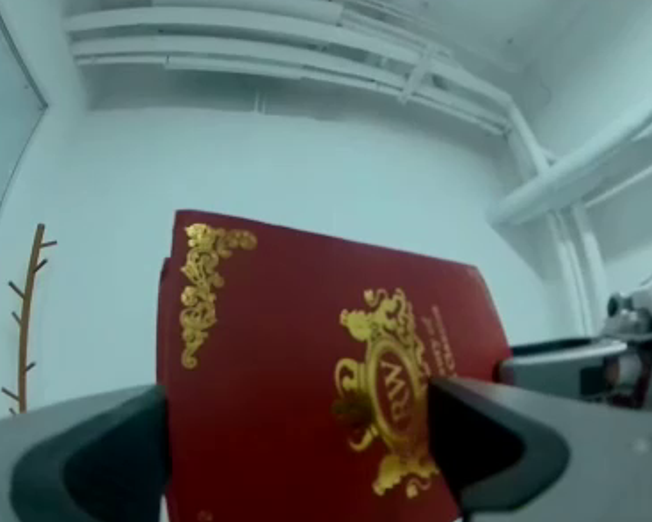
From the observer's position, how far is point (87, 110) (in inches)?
43.39

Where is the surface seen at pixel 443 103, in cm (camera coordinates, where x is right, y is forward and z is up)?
(80.5, 159.1, 104.0)

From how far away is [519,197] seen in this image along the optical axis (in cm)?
151.4

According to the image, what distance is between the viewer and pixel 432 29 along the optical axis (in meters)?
1.39

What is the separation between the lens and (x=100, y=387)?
2.624 feet

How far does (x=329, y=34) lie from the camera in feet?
3.71

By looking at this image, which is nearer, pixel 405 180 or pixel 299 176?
pixel 299 176

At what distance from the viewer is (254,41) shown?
3.664 ft

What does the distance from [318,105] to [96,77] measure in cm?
147.0

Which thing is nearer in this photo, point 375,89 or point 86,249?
point 86,249

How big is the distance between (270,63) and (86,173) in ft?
3.79

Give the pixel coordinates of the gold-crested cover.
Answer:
[302, 444]

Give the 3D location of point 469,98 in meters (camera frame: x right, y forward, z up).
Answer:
(1.054, 1.651, 1.145)

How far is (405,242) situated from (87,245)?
5.289 ft

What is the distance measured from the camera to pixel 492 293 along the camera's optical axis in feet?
5.22

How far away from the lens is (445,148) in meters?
1.91

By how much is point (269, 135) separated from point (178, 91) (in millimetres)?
681

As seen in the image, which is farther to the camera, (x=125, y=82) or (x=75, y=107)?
(x=125, y=82)
